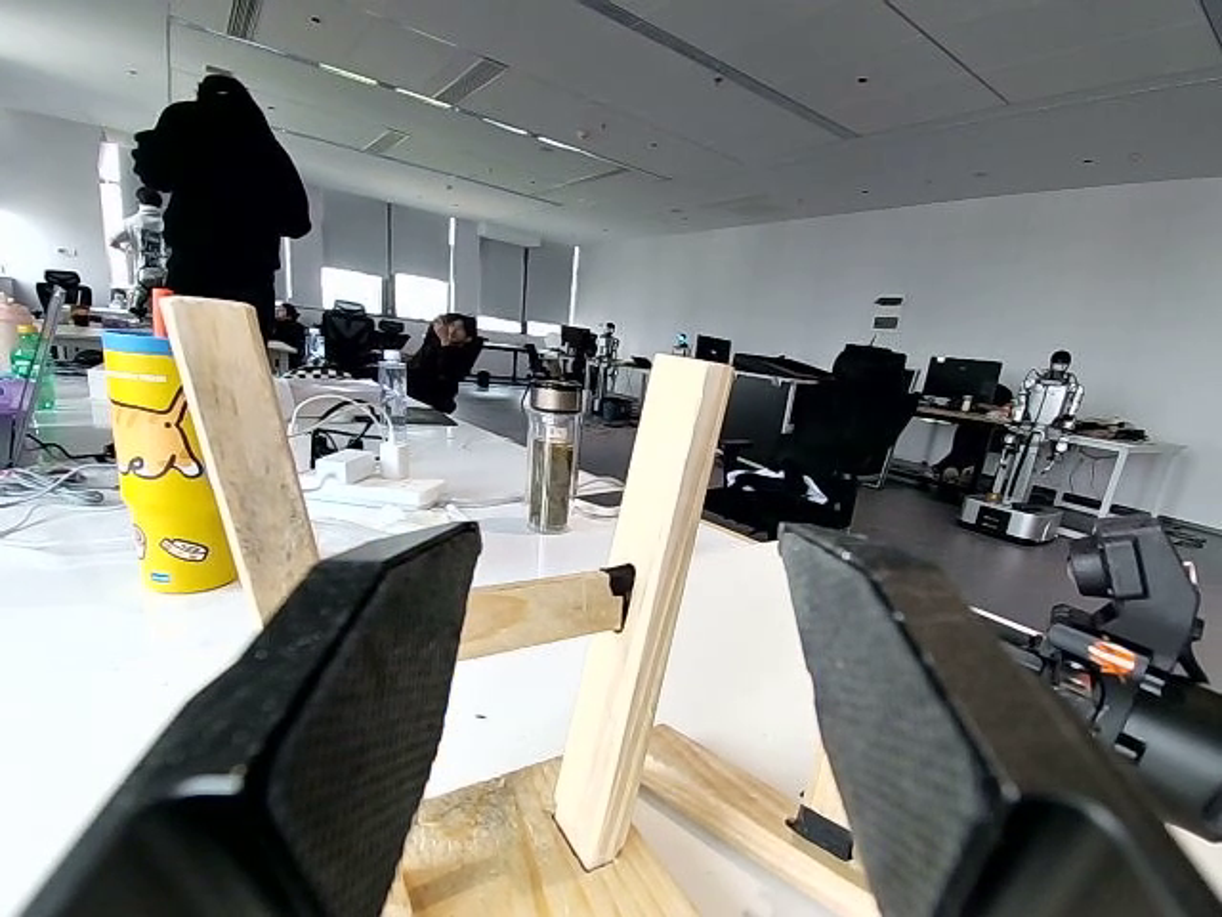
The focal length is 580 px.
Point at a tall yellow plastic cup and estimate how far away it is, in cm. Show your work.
Pixel: (163, 476)
Edge pixels: (128, 332), (193, 591)
Size in pixels = √((193 - 128)² + (591 - 332)²) = 267 px
Physical size ≈ 20.7 cm
Distance = focal length · physical size / size in pixels = 580 · 20.7 / 267 = 45.0 cm
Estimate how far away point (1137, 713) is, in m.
0.197
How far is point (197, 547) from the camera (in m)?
0.479
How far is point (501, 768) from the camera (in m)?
0.321
